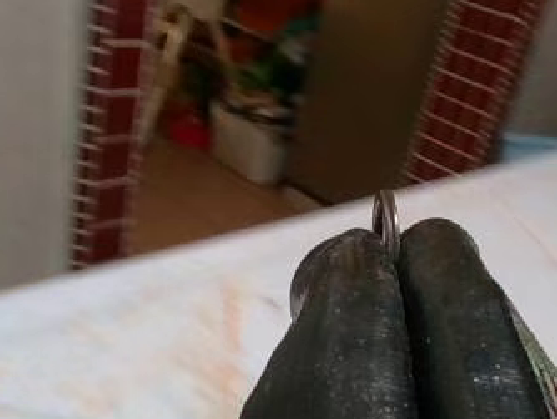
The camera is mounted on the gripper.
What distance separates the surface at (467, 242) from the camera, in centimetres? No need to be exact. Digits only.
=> 9
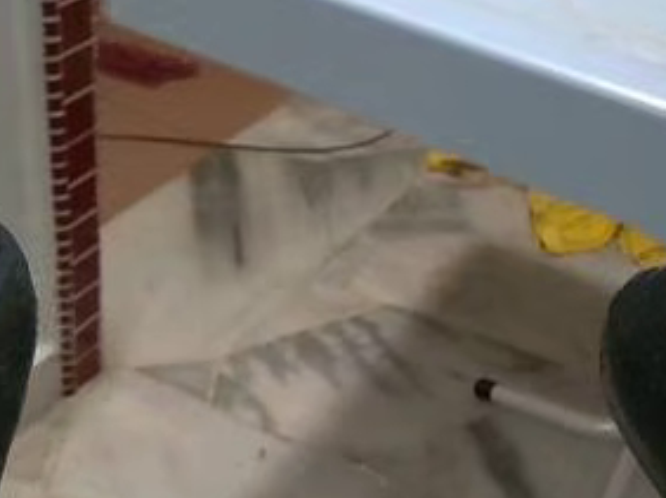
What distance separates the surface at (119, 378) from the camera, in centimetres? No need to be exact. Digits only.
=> 116
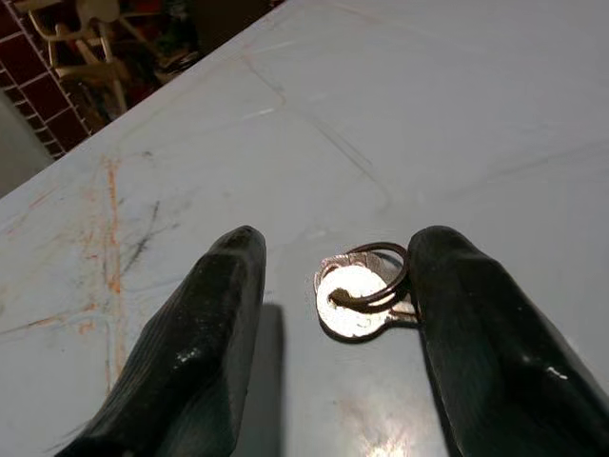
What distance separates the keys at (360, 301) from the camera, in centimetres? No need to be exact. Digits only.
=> 11
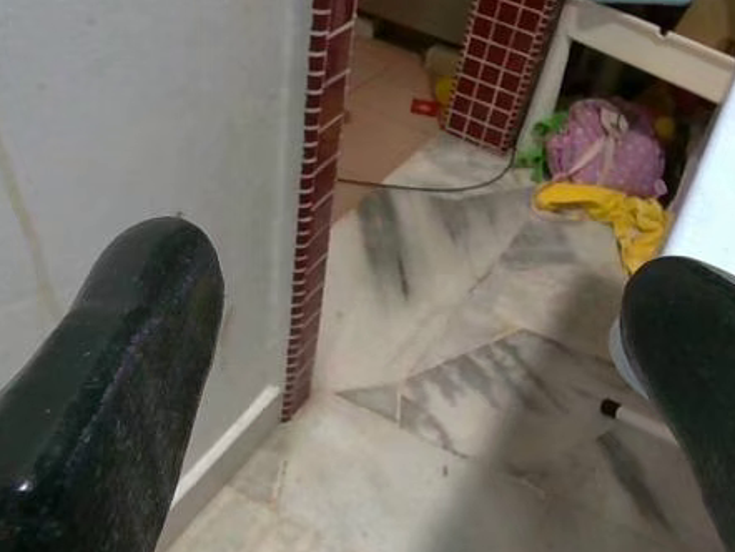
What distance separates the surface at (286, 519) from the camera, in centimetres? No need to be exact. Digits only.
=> 90
